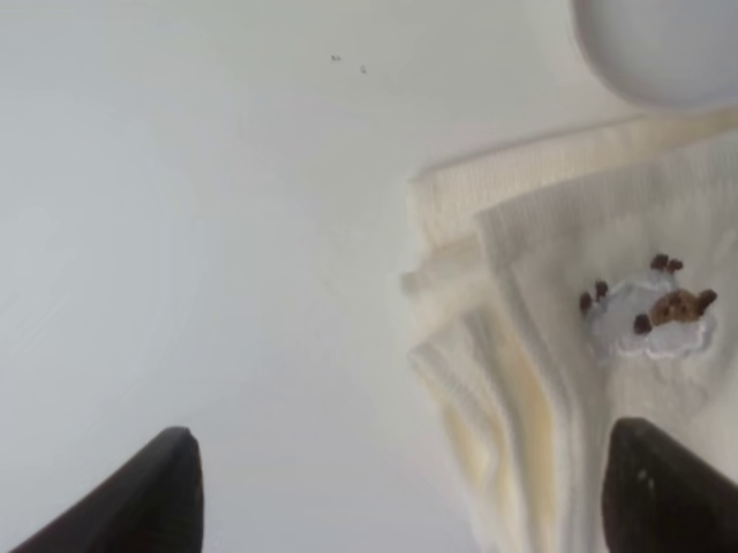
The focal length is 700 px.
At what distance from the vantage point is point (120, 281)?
0.239 meters

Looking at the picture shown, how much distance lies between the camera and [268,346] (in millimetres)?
244

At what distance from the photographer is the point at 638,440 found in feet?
0.321

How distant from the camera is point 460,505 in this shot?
257 millimetres

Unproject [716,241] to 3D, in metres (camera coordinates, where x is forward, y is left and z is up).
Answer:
(0.226, -0.111, 0.010)

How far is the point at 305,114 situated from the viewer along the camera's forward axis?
0.222m

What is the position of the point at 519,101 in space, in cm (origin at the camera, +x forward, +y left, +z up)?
(21.8, -4.7, 5.3)

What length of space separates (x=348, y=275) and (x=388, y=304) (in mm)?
17

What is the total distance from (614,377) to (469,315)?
5.2 cm

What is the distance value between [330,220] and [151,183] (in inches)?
2.33

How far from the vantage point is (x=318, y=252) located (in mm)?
234

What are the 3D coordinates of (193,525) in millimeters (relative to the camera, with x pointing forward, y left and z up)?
(106, 26, -38)

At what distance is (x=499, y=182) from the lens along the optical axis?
22.5cm

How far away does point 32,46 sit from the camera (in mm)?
219

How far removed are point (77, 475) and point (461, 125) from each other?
185 millimetres

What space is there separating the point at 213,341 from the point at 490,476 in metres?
0.109

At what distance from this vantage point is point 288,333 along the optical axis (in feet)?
0.795

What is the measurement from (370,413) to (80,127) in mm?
136
